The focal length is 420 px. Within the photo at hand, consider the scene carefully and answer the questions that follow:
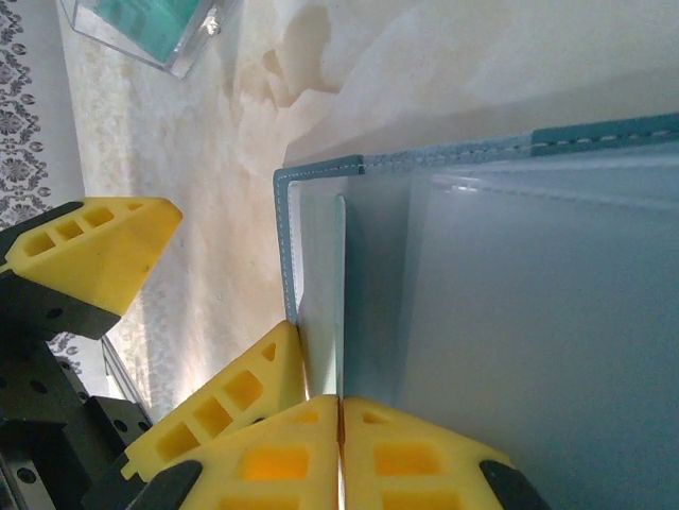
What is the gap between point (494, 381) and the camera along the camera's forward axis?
0.088 metres

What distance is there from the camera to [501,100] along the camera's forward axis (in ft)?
0.269

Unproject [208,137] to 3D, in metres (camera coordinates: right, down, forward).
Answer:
(-0.062, -0.058, 0.198)

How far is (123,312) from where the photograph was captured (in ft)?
0.649

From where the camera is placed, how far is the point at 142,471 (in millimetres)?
111

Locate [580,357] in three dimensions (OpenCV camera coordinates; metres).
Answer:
(0.043, 0.017, 0.073)

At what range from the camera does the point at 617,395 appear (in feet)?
0.227

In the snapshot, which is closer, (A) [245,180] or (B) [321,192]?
(B) [321,192]

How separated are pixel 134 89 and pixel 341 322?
0.261 m

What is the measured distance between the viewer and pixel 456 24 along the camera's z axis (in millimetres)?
87

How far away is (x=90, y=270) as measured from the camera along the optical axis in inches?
6.75

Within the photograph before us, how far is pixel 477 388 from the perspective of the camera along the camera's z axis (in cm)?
9.2

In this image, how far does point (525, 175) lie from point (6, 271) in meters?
0.174

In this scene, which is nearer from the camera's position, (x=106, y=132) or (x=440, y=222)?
(x=440, y=222)

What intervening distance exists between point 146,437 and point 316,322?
0.190 ft

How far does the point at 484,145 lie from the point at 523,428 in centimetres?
5.8

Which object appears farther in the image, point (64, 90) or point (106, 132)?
point (64, 90)

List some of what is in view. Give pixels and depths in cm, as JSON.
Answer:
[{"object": "thin pale sheet", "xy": [341, 298], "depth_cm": 11.5}]
